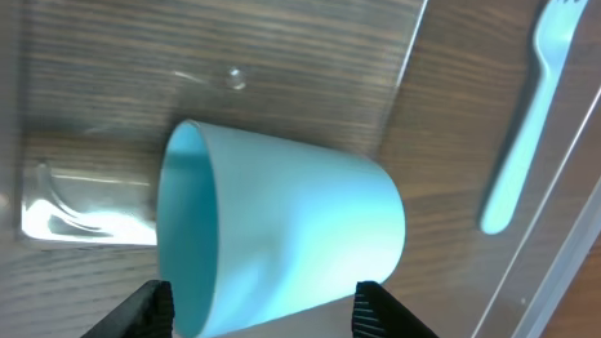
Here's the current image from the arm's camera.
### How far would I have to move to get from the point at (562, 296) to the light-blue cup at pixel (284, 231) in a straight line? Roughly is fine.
31 cm

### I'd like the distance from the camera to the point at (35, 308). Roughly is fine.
18 cm

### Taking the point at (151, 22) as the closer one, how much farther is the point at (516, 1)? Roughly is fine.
6 cm

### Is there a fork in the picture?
Yes, there is.

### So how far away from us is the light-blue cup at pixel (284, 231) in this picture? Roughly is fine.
13 cm

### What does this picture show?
A light-blue cup lies on its side between two dark gripper fingers, with a light-blue fork off to the right.

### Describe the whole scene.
A light-blue cup lies on its side in what looks like a clear plastic container, with a brown wood-grain surface showing through. A light-blue fork lies near the upper right. The dark, ridged tips of a gripper reach in from the bottom edge, on either side of the lower part of the cup.

